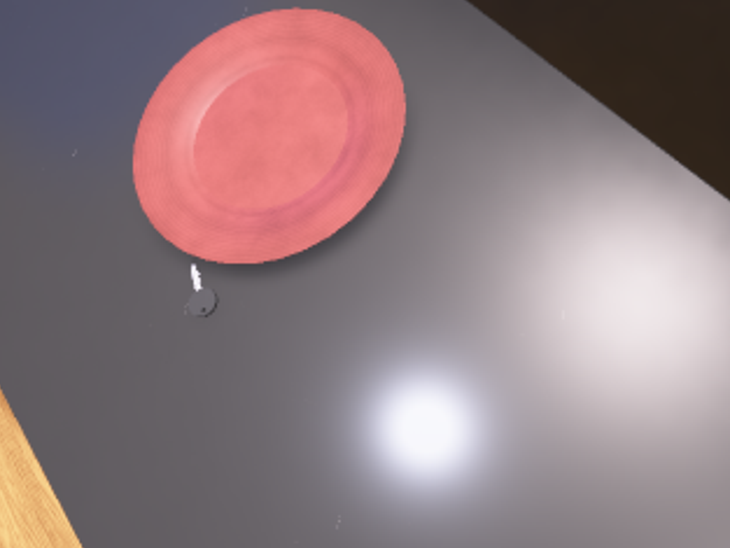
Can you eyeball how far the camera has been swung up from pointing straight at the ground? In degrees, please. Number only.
26

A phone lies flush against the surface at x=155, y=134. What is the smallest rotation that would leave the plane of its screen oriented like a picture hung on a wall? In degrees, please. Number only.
81

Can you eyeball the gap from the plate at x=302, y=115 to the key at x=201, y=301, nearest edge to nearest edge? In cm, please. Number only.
1.3

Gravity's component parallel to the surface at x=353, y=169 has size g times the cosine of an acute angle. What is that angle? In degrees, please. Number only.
77

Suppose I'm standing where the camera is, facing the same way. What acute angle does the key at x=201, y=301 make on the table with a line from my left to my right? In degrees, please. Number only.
54

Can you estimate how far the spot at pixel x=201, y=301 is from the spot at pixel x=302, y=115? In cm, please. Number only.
18.0

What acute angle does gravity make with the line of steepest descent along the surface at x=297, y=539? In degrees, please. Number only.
90

